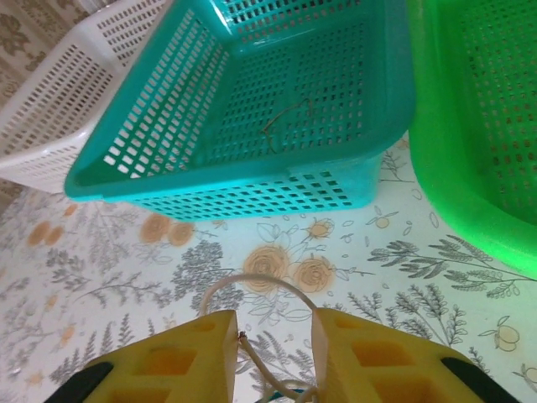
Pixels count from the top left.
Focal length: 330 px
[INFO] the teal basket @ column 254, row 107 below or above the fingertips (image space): above
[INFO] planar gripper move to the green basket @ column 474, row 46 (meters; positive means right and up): 0.187, 0.075
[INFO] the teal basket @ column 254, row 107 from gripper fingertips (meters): 0.329
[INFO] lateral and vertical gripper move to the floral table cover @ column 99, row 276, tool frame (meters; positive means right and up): -0.180, -0.145
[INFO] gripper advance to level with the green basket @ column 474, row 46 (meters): 0.258
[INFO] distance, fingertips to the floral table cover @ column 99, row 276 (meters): 0.311
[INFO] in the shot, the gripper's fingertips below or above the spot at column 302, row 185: below
